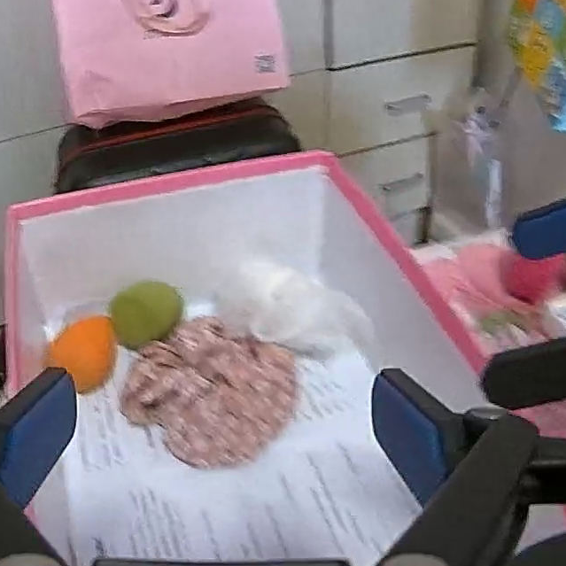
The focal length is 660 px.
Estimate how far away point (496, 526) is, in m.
0.069
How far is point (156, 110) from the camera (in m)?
0.916
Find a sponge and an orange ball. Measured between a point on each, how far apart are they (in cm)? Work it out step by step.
Sponge: at (147, 308), depth ≈ 41.2 cm
Orange ball: at (83, 349), depth ≈ 38.9 cm
Offset across the image ≈ 4.3 cm
Depth offset = 41.2 − 38.9 = 2.3 cm
Distance = √(offset across the image² + depth offset²) = √(4.3² + 2.3²) = 4.9 cm
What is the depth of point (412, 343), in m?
0.339
